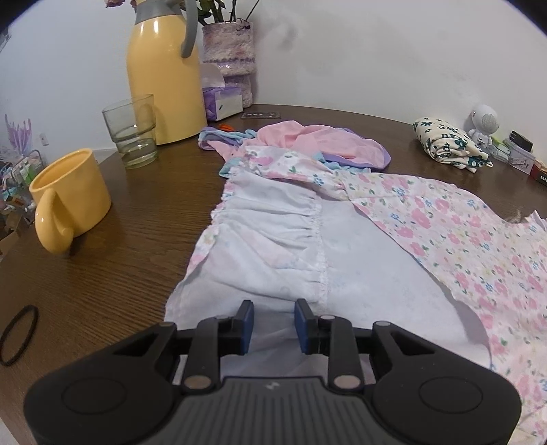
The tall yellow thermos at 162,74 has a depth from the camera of 32.2 centimeters.
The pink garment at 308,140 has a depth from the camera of 31.7 centimeters.
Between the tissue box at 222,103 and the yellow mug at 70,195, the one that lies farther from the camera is the tissue box.
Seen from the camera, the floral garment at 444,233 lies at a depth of 22.6 centimeters.
